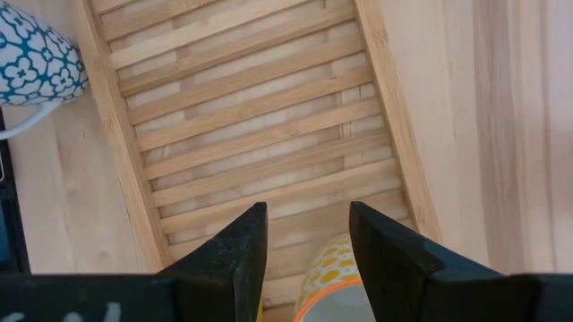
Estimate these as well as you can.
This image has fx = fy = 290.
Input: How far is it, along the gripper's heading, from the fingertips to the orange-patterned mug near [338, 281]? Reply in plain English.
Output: The approach depth from the fingertips to the orange-patterned mug near [338, 281] is about 2.3 cm.
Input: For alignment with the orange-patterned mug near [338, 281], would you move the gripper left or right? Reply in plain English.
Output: The orange-patterned mug near [338, 281] is positioned to the gripper's right.
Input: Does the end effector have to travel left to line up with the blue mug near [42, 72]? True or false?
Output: True
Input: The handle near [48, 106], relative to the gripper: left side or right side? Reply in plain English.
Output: With the gripper as reference, the handle near [48, 106] sits to the left.
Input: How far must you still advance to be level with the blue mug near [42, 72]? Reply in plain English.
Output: Projected onto the approach axis, the distance from the fingertips to the blue mug near [42, 72] comes to 13.9 cm.
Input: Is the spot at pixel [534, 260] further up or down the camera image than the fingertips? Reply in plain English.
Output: The spot at pixel [534, 260] is further down in the camera image.
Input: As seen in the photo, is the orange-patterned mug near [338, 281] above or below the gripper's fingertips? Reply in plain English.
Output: The orange-patterned mug near [338, 281] appears below the gripper's fingertips in the photo.
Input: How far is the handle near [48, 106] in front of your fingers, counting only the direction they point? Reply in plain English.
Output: Counting only the direction the gripper points, the handle near [48, 106] is ahead of the jaw tips by 15.8 cm.
